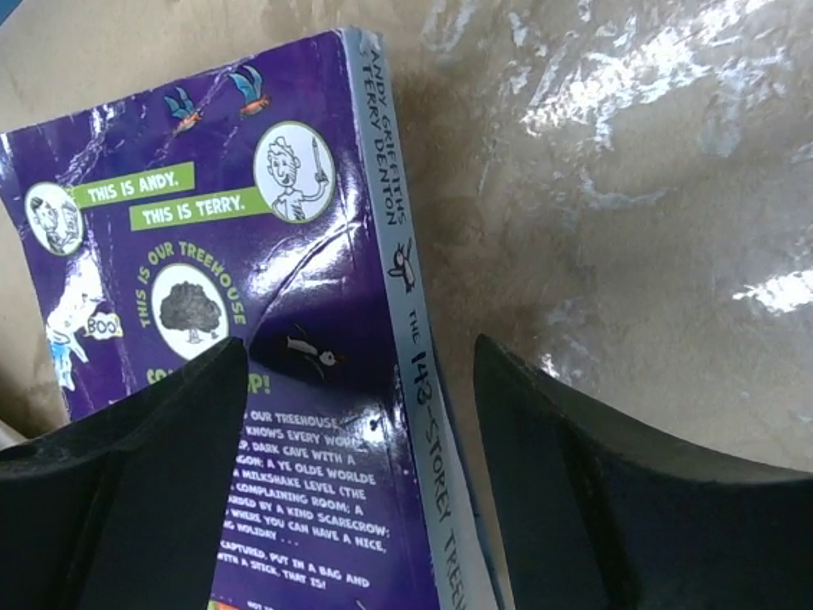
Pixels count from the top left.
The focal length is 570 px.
Query: Depth reading at the purple book at (180, 258) (millimetres)? Roughly is fine. Reply in plain English.
Result: Relative to the camera, the purple book at (180, 258) sits at a depth of 155mm.
Query: Looking at the image, how far left or right of the fingertips is the purple book at (180, 258) (millimetres)? Roughly is fine. Reply in plain English.
Result: For the fingers to line up with the purple book at (180, 258), the hand should shift 49mm left.
